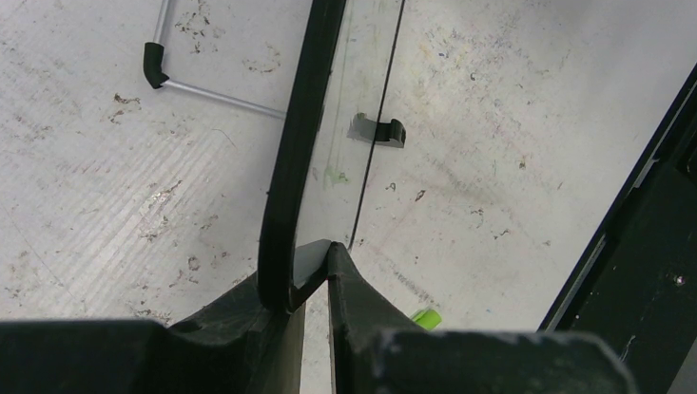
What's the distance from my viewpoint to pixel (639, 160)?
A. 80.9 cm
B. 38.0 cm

B.

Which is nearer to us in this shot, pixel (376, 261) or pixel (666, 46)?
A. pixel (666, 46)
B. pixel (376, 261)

B.

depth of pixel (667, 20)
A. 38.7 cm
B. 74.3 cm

A.

